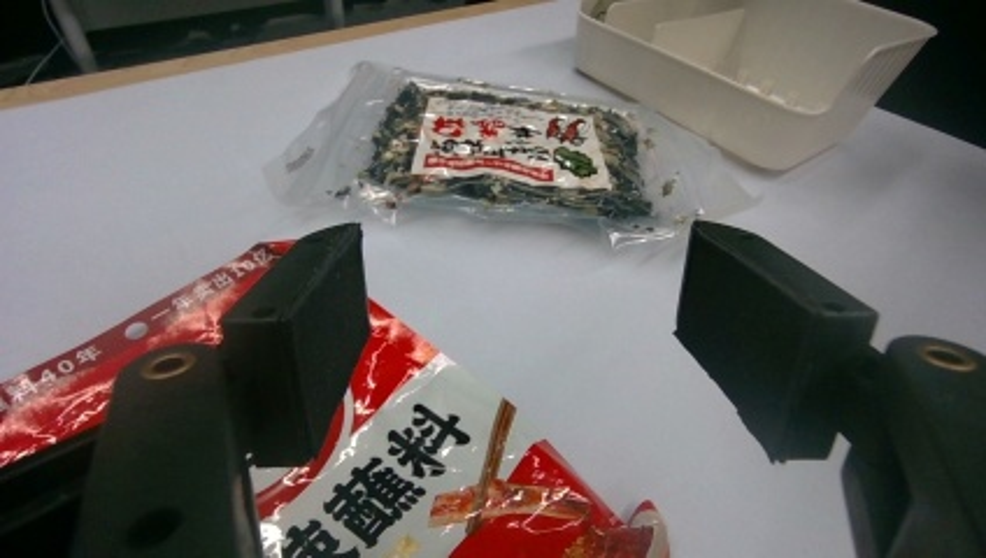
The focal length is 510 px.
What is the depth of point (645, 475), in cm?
19.4
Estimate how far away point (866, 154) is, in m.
0.410
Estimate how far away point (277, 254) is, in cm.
23.3
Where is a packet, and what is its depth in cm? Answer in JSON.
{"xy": [498, 152], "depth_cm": 31.3}
